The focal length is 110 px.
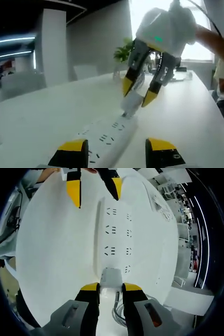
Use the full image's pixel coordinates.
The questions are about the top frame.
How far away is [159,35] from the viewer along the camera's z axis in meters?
0.130

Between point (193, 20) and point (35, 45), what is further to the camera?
point (35, 45)

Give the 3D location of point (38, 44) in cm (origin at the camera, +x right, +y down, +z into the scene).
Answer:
(-184.5, -101.0, 232.6)

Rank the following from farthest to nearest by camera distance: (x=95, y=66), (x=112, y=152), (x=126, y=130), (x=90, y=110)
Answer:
(x=95, y=66)
(x=90, y=110)
(x=126, y=130)
(x=112, y=152)

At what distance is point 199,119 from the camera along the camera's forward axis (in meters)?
0.223

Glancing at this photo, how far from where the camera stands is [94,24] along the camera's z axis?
263.7cm

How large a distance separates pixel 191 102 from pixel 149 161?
0.361 m

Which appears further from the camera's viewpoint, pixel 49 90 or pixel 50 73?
pixel 50 73

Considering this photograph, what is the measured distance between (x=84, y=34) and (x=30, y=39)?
1.932m

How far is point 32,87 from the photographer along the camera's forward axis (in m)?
0.966

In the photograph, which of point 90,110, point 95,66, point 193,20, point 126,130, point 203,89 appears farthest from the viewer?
point 95,66

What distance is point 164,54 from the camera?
19.2cm

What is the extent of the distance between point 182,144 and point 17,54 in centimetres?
460.3

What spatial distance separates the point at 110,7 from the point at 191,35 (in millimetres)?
2840

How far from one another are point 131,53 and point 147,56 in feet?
0.109

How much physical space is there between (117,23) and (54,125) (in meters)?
2.588

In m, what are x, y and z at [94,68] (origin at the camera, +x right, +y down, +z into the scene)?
(-0.273, -0.232, 1.702)

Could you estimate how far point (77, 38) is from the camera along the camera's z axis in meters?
2.990

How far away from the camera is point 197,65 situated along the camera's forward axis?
62.71 inches

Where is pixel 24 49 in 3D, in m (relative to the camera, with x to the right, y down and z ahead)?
(-3.190, -1.258, 3.074)

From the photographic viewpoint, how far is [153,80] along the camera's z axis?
21.9 centimetres

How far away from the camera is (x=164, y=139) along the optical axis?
0.189 metres

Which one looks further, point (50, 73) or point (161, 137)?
point (50, 73)
